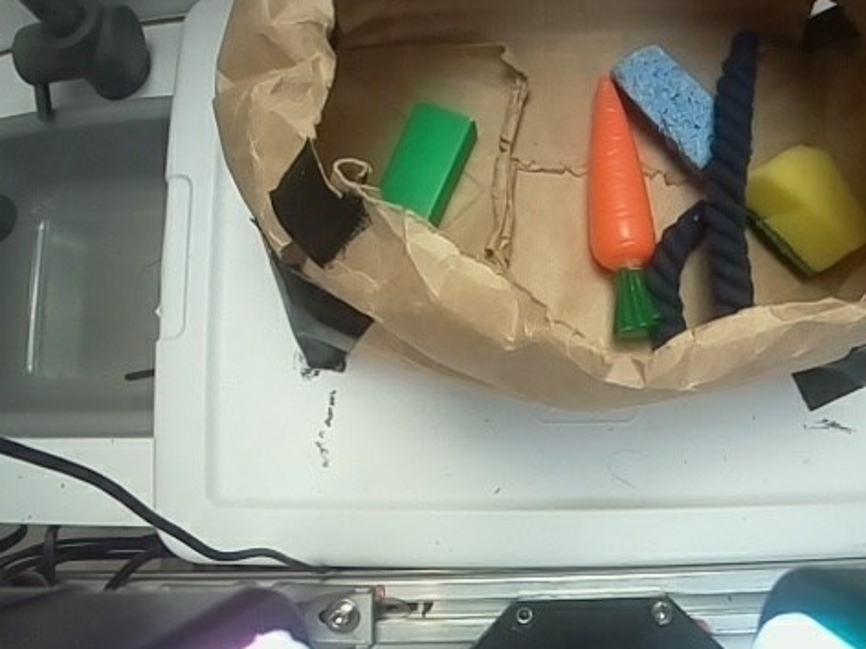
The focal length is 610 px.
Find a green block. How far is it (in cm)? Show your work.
Location: (430, 158)
Opposite edges: (395, 145), (460, 174)
Size in the image = √((460 - 395)² + (174 - 145)²) = 71 px
Physical size ≈ 3.3 cm
Distance from the camera = focal length · physical size / size in the image = 610 · 3.3 / 71 = 28.4 cm
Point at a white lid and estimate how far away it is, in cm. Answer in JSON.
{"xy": [599, 462], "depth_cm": 28.5}
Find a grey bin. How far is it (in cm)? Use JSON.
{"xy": [48, 277], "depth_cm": 35.1}
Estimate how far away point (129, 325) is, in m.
0.349
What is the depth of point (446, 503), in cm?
28.6
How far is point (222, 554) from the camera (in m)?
0.287
